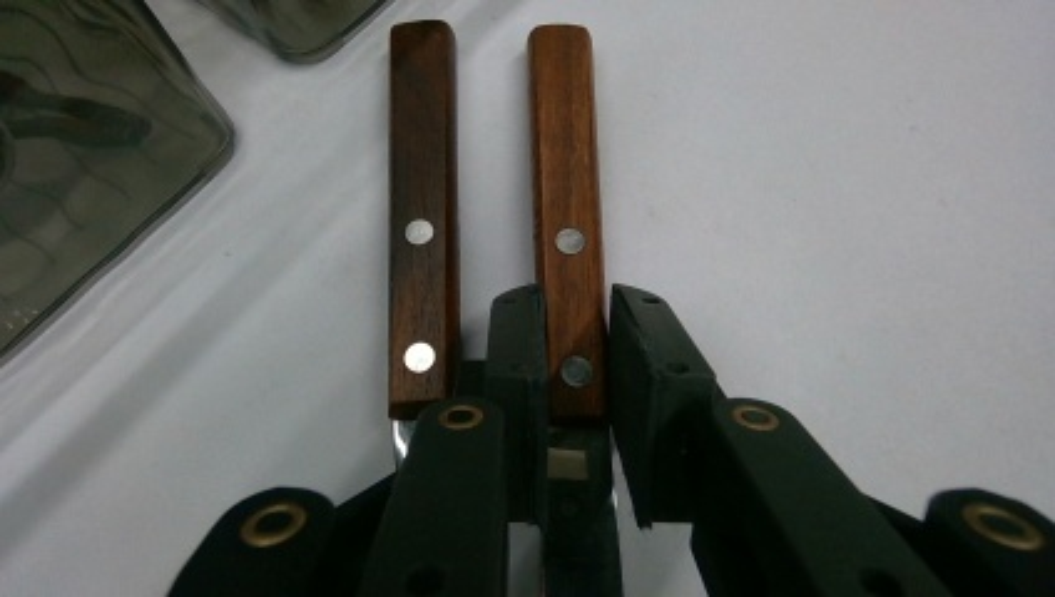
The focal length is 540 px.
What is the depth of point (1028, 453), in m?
0.105
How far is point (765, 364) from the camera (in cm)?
11.2
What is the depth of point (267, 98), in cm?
13.7
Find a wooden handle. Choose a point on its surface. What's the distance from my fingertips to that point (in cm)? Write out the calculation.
Where the fingertips would meet: at (573, 334), depth: about 11.4 cm
Wooden handle: at (424, 143), depth: about 12.0 cm
Forward = object depth - fingertip depth = 12.0 - 11.4 = 0.6 cm
Right of the fingertips: about -3.3 cm
Down from the fingertips: about -4.2 cm
Straight-line distance = sqrt(forward^2 + right^2 + down^2) = sqrt(0.6^2 + (-3.3)^2 + (-4.2)^2) = 5.4 cm
